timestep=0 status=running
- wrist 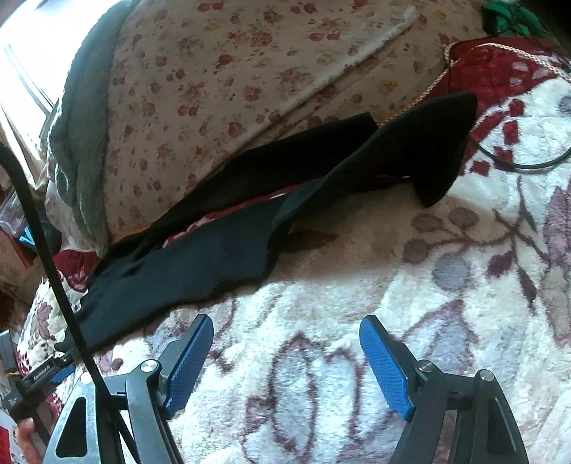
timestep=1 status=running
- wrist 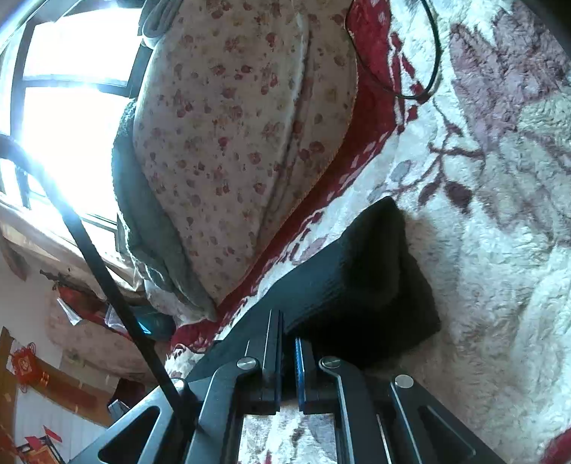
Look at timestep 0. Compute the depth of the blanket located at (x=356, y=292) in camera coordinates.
It's 0.138 metres away.
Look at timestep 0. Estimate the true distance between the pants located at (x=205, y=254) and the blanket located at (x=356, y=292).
roughly 0.146 metres
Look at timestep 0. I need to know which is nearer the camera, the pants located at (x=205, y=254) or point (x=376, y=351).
Point (x=376, y=351) is nearer.
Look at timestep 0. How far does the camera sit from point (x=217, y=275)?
Its depth is about 0.187 metres.
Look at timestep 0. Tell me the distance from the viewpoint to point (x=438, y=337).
It's about 0.095 metres away.
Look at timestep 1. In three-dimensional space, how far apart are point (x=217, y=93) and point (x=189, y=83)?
About 0.080 metres apart.
